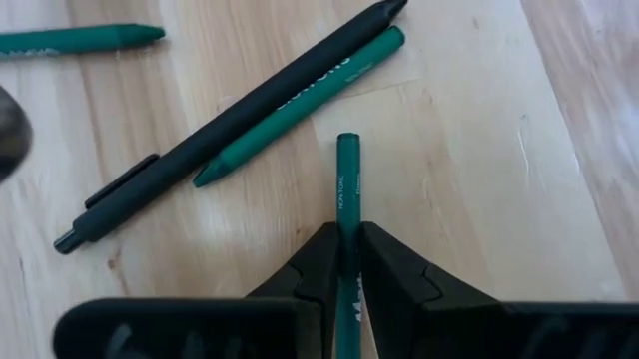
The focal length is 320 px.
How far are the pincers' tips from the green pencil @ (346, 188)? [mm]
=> 21 mm
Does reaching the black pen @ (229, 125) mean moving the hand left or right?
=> left
